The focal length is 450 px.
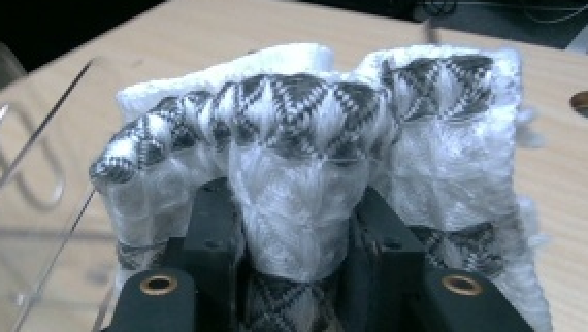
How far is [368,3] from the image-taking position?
1.718m

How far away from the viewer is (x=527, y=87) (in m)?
0.429

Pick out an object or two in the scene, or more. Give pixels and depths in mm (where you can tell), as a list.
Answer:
- cloth [302, 122]: 72 mm
- rack [13, 184]

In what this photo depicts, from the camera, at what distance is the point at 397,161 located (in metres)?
0.095

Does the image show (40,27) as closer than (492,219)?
No

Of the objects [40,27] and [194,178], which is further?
[40,27]

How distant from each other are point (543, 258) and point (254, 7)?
478 mm

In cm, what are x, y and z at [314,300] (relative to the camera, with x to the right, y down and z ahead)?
(0.4, 2.4, 8.1)

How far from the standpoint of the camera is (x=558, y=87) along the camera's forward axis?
1.396 ft

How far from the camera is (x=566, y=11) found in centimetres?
182.5

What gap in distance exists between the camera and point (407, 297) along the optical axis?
7.2 centimetres

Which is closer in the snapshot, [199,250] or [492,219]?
[199,250]

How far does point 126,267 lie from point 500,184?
77 millimetres

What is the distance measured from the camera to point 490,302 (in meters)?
0.065

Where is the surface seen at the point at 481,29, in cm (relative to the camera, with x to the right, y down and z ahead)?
(69.0, -50.4, 177.0)

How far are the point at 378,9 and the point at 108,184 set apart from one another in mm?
1786

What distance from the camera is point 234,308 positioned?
0.072 meters

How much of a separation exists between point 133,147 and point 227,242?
0.092 ft
